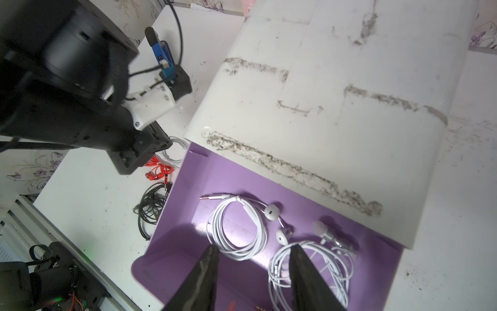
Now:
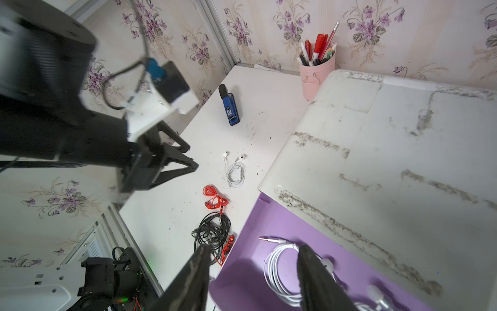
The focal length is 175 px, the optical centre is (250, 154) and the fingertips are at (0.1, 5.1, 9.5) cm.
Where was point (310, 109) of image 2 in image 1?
[243, 28]
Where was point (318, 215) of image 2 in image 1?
[254, 154]
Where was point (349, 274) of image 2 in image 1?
[296, 215]
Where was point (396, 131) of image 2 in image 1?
[338, 42]
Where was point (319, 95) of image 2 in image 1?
[254, 9]
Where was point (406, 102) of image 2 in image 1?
[349, 7]
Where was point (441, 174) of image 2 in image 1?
[383, 85]
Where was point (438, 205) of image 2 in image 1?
[380, 120]
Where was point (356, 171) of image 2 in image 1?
[296, 95]
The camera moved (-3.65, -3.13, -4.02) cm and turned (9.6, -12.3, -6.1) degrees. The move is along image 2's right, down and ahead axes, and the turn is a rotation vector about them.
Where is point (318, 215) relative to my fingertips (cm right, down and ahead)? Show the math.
In image 1: (254, 154)
Lens distortion: small, but non-square pixels can throw off triangulation
Depth ≈ 17.1 cm
Right of the camera ≈ 6.7 cm
Down from the camera ≈ 5.5 cm
Offset = (right, down, depth) − fingertips = (6.7, 5.5, 17.1) − (0.1, 5.1, 9.5) = (6.6, 0.4, 7.6) cm
Is that point where the fingertips would close? no
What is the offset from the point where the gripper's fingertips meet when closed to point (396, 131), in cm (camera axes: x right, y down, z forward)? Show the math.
In image 1: (338, 42)
Lens distortion: small, but non-square pixels can throw off triangulation
Depth ≈ 17.8 cm
Right of the camera = (x − centre x) × depth / focal length = (396 − 250) × 17.8 / 175 = 14.9 cm
Down from the camera = (y − centre y) × depth / focal length = (131 − 154) × 17.8 / 175 = -2.3 cm
Offset = (right, down, depth) − fingertips = (14.9, -2.3, 17.8) − (0.1, 5.1, 9.5) = (14.8, -7.4, 8.3) cm
Is that point where the fingertips would close? no
